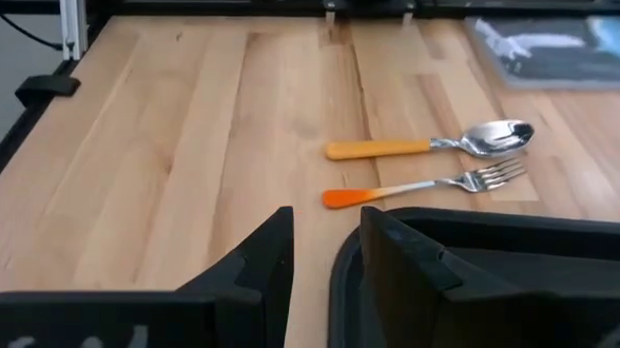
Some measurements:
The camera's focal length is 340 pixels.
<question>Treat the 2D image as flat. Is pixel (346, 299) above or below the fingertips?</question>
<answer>below</answer>
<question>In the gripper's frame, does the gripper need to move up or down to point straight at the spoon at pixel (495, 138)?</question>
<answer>down</answer>
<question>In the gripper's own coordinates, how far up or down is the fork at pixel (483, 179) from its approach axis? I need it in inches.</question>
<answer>down 2.6 inches</answer>
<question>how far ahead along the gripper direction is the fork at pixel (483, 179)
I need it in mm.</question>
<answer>about 178 millimeters</answer>
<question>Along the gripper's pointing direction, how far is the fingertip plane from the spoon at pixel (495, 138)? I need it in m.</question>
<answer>about 0.211 meters</answer>
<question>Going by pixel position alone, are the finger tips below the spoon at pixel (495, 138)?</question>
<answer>yes</answer>
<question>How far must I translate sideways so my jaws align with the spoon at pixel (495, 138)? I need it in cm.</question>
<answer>right 17.4 centimeters</answer>
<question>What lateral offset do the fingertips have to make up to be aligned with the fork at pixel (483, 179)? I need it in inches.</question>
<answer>right 6.0 inches</answer>
